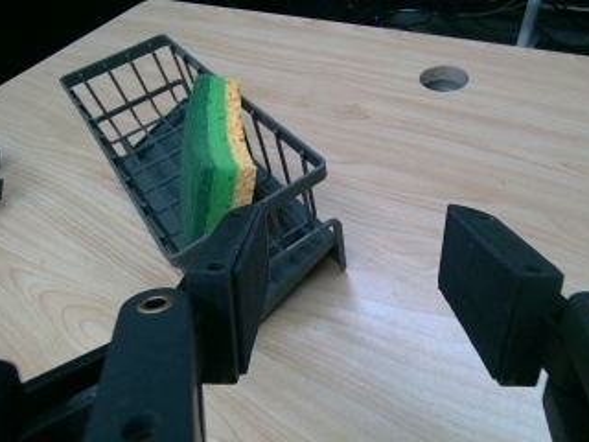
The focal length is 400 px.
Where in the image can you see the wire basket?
(140, 78)

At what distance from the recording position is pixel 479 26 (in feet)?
5.720

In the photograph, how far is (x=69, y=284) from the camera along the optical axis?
1.057ft

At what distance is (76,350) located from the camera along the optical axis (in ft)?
0.927

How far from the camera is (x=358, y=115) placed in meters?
0.394

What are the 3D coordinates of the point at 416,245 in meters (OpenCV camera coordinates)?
(0.088, 0.018, 0.283)

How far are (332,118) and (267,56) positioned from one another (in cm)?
16.4

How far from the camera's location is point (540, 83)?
375 millimetres

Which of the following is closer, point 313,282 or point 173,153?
point 313,282

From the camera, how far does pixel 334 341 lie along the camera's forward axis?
0.249m

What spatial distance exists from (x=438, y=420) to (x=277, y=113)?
12.54 inches

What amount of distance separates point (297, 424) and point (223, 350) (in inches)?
6.79

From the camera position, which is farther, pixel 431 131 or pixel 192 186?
pixel 431 131

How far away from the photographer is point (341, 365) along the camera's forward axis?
0.239m

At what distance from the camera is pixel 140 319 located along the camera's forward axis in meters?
0.065

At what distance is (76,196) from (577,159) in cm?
44.2

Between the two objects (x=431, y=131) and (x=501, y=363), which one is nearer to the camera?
(x=501, y=363)

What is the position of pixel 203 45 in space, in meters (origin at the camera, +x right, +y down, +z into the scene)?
(-0.123, -0.239, 0.552)
